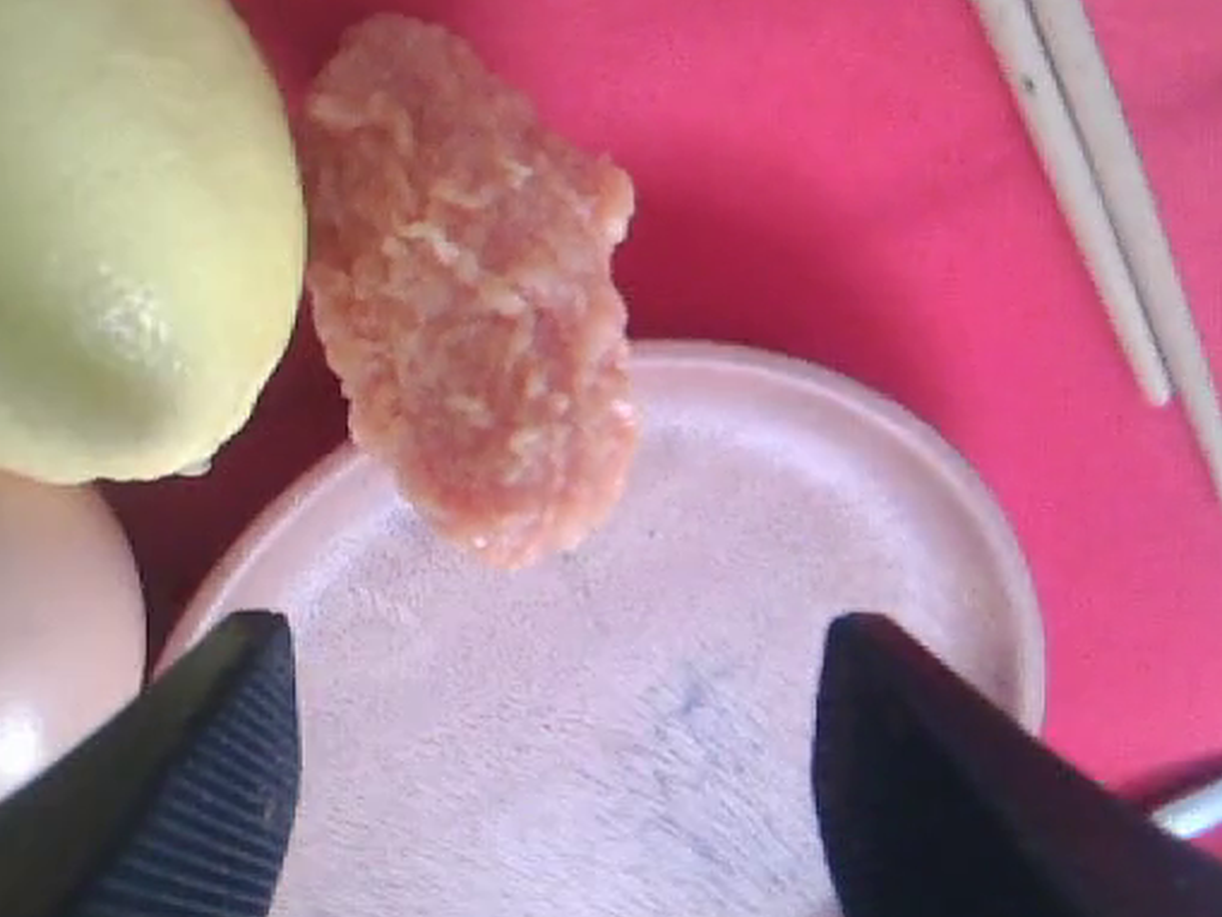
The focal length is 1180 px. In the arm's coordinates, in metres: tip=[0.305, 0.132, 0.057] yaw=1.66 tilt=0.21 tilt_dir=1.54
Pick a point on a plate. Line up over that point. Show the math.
Plate: pixel (560, 798)
Spot straight below the gripper: (524, 589)
Gap right in the picture ≈ 0.015 m
Gap up in the picture ≈ -0.066 m
Picture right, in the arm's axes = (cos(yaw), sin(yaw)) = (cos(1.66), sin(1.66)) = (-0.089, 0.996)
Picture up, in the arm's axes = (-sin(yaw), cos(yaw)) = (-0.996, -0.089)
Move = gap right * picture right + gap up * picture up = 0.015 * (-0.089, 0.996) + (-0.066) * (-0.996, -0.089) = (0.064, 0.021) m
Target = tip + move = (0.305, 0.132) + (0.064, 0.021) = (0.369, 0.153) m
Length of the move = sqrt(0.064^2 + 0.021^2) = 0.067 m
Lined up before moving (within 0.02 m)? 0.067 >= 0.02, so no
